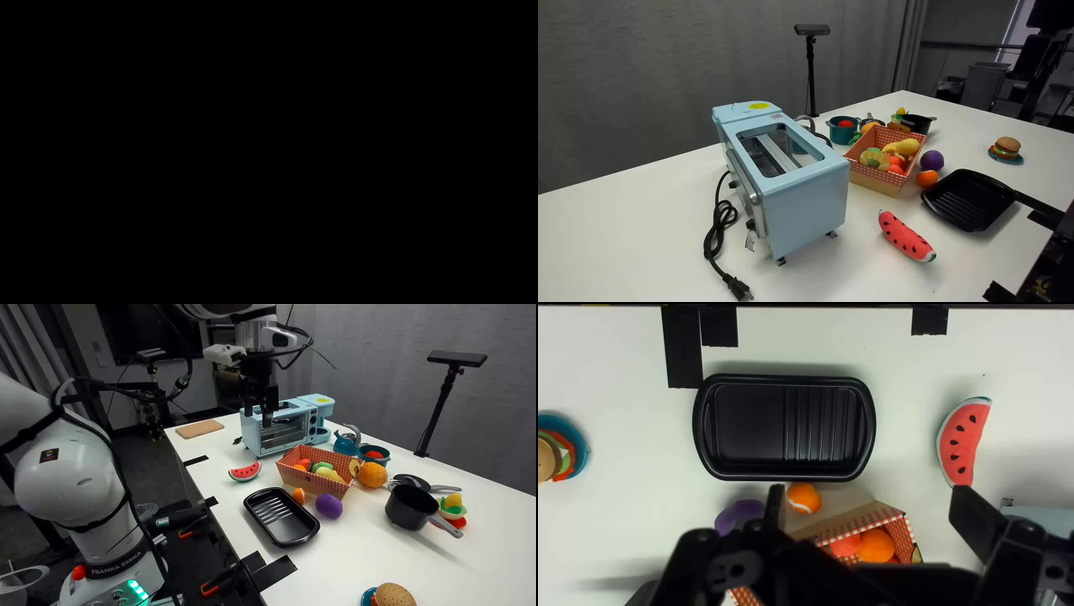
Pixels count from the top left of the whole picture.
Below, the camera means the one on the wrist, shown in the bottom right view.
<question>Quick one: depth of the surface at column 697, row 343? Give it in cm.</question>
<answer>41.8</answer>
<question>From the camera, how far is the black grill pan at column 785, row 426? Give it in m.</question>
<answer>0.452</answer>
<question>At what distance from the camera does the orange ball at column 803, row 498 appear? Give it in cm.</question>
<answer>44.5</answer>
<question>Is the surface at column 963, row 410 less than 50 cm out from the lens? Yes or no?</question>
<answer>yes</answer>
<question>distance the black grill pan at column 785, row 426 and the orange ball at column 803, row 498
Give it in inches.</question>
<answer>4.3</answer>
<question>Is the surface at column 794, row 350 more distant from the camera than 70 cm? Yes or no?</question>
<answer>no</answer>
